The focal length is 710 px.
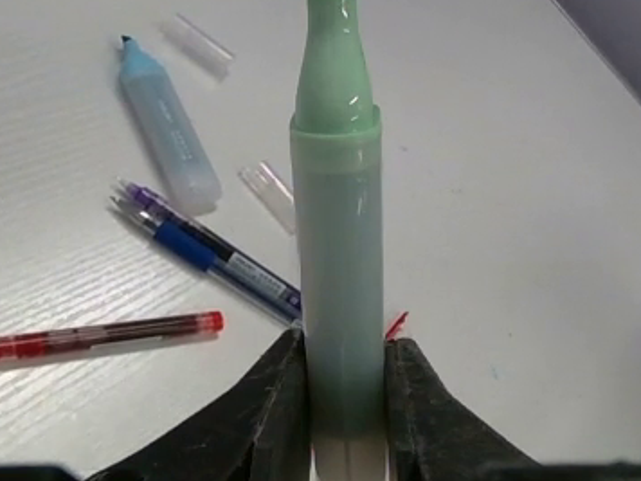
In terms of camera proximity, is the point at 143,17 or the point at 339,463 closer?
the point at 339,463

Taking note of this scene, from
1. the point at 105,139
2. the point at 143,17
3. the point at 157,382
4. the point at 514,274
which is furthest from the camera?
the point at 514,274

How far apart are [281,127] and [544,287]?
0.634 feet

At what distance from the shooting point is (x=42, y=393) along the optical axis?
0.907ft

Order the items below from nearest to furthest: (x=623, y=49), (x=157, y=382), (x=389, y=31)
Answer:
1. (x=157, y=382)
2. (x=389, y=31)
3. (x=623, y=49)

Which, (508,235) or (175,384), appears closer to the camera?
(175,384)

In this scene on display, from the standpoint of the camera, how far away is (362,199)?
4.30 inches

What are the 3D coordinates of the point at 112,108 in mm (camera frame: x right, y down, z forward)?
(-102, -65, 361)

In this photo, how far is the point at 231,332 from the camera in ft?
1.071

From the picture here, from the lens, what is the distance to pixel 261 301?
34.1cm

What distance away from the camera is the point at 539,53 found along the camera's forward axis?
59.4cm

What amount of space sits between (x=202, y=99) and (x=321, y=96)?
11.82 inches

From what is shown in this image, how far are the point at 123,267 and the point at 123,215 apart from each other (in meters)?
0.027

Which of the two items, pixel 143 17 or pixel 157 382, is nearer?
pixel 157 382

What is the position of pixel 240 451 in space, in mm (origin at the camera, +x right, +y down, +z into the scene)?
(-10, 25, 85)

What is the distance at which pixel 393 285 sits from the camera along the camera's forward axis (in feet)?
1.264

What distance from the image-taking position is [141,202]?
33.6cm

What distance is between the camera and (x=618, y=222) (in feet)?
1.700

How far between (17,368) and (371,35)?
32.7 centimetres

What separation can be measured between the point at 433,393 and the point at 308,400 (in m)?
0.019

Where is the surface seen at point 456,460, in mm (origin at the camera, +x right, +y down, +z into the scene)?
(16, 25, 79)

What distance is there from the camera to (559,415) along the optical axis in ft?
1.282

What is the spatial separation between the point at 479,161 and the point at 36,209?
0.286 metres
